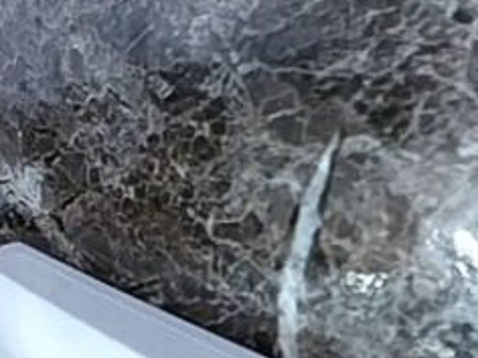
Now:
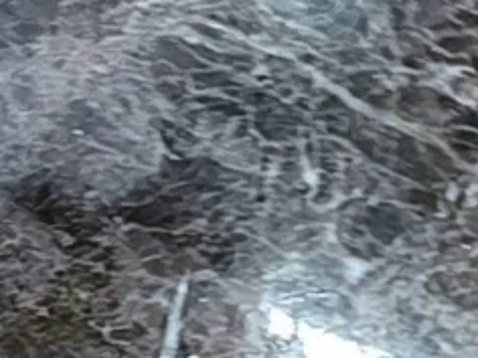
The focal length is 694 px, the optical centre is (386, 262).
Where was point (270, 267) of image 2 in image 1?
[472, 136]
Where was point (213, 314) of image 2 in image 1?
[370, 208]
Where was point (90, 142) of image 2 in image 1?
out of view
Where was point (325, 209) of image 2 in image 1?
out of view
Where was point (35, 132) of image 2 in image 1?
out of view
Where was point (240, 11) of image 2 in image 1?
out of view
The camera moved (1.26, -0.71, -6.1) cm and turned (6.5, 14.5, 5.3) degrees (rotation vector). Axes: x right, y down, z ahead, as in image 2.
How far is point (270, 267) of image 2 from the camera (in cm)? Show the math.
Match in image 1: (472, 136)
Lens distortion: small
Without the rotation = (472, 136) rotated by (-6.5, -14.5, -5.3) degrees = (287, 217)
Shift in y = 217 - 267 = -50 px
Pixels from centre = 217 - 262 = -45 px
Depth = (focal length · move down - pixels from centre · move ahead) / shift = (694 · (-0.71) - (-45) · (-6.1)) / (-50) = (-492.74 - 274.5) / (-50) = -767.24 / (-50) = 15.3 cm
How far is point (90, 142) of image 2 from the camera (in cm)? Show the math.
Match in image 1: out of view, so can't triangulate
Depth by eye ≈ 15.7 cm
